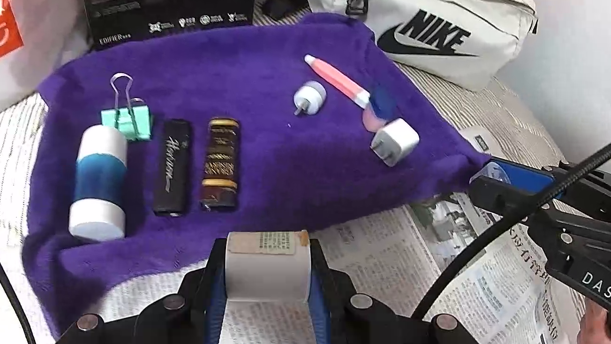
[request] If this camera image were flipped horizontally once, which side of the black lighter would the white labelled bottle at (266,266) be on: right or left?
[a] left
[b] right
[reply] [a]
[request] If this photo were cropped to just its left half, would most of the black lighter survive the crop?
[a] no
[b] yes
[reply] [b]
[request] If the gripper ignored the item closer to the image's bottom edge, which of the white labelled bottle at (266,266) or the black lighter would it pick?
[a] the white labelled bottle
[b] the black lighter
[reply] [b]
